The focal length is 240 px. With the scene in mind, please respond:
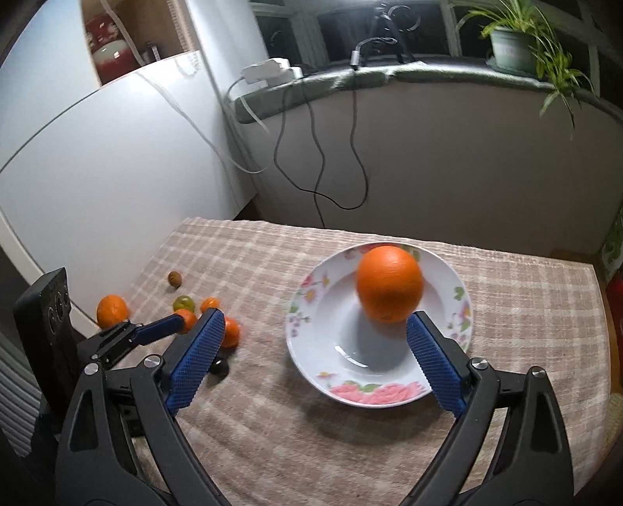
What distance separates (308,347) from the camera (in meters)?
0.215

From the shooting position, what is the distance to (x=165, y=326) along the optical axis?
7.81 inches

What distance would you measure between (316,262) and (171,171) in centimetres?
44.1

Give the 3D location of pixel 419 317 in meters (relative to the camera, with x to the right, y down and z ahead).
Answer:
(0.050, 0.030, 0.102)

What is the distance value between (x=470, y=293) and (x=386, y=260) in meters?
0.119

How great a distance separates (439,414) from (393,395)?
0.184 feet

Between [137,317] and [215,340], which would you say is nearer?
[215,340]

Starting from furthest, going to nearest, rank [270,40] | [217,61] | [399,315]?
[270,40]
[217,61]
[399,315]

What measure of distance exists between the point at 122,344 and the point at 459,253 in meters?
0.387

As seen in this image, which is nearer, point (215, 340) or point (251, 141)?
point (215, 340)

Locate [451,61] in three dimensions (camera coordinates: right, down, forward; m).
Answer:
(0.548, -0.745, 0.594)

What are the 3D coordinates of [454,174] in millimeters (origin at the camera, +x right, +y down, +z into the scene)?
(328, -178, 460)

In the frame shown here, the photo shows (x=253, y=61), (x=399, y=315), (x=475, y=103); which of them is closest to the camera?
(x=399, y=315)

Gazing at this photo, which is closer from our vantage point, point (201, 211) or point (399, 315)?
point (399, 315)

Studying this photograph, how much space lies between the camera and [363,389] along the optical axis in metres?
0.173

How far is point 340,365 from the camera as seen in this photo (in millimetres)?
204

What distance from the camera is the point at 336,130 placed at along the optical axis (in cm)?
49.9

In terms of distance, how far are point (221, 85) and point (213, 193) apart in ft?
1.065

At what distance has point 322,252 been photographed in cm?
33.2

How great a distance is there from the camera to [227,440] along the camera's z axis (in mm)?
177

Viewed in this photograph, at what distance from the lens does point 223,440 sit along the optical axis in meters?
0.176

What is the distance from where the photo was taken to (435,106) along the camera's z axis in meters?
0.374

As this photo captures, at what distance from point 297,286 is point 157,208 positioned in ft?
1.349
